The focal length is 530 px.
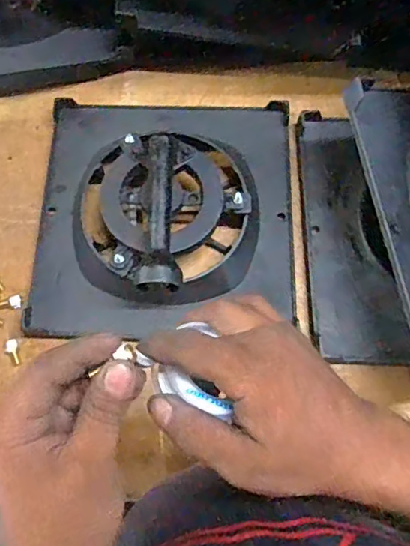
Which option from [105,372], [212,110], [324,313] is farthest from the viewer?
[212,110]

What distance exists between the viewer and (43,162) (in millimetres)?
653

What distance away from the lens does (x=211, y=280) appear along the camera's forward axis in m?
0.600

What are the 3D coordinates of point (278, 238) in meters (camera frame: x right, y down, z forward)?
(0.084, -0.042, 0.622)

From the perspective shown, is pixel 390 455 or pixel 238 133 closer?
pixel 390 455

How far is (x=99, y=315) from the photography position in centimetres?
59.2

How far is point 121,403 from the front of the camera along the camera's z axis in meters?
0.281

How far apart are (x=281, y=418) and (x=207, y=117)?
46.6cm

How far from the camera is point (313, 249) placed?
0.623 meters

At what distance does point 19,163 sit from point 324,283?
403mm

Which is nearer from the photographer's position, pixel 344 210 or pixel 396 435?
pixel 396 435

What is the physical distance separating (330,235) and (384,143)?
14.2 centimetres

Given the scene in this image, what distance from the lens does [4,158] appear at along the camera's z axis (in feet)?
2.156

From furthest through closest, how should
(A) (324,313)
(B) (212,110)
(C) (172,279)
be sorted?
(B) (212,110) → (A) (324,313) → (C) (172,279)

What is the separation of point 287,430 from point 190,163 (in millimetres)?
361

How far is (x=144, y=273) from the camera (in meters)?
0.507

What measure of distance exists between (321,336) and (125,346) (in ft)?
1.133

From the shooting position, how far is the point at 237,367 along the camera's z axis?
282 millimetres

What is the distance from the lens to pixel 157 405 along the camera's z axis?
0.957 ft

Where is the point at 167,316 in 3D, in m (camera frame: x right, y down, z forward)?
(-0.042, 0.045, 0.581)

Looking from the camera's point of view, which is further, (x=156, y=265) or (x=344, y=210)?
(x=344, y=210)

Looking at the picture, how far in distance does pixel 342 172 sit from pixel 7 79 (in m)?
0.439

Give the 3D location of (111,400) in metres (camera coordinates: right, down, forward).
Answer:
(-0.049, 0.065, 0.279)
